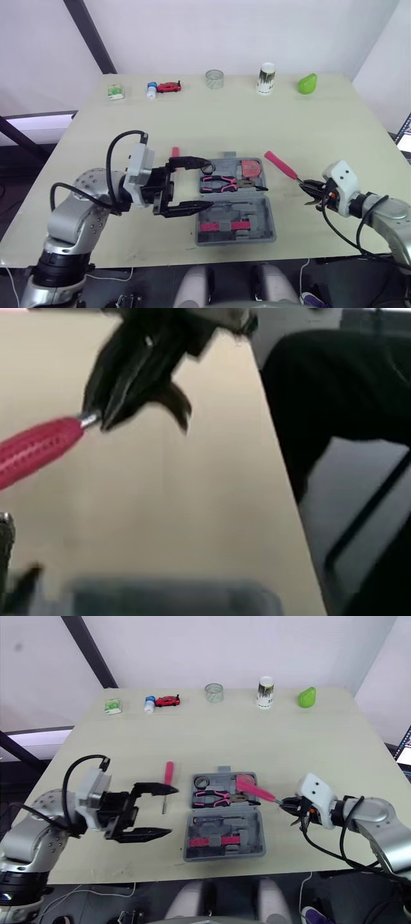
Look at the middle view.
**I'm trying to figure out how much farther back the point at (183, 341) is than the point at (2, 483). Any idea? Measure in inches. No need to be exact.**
3

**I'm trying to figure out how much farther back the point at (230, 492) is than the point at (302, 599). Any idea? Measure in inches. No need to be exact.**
3

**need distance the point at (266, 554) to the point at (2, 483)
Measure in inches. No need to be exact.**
7

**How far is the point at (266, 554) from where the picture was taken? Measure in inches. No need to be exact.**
15

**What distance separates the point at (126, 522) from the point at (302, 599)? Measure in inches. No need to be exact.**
5

